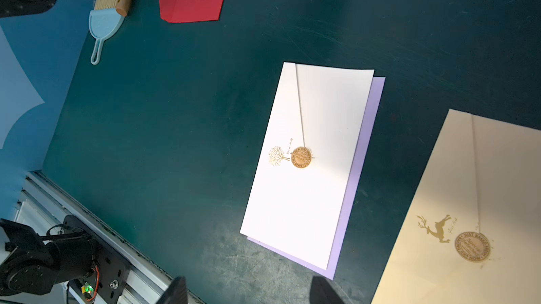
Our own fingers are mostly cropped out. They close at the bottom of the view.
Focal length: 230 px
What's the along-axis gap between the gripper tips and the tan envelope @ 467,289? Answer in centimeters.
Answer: Approx. 8 centimeters.
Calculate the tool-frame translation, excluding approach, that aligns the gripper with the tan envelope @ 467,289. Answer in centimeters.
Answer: 20 centimeters to the right, then 10 centimeters down.
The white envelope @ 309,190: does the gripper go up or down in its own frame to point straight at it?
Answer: Down.
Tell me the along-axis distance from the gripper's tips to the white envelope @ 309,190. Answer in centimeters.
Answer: Approx. 17 centimeters.
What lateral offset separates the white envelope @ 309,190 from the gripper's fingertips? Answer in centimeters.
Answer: 8 centimeters to the right.
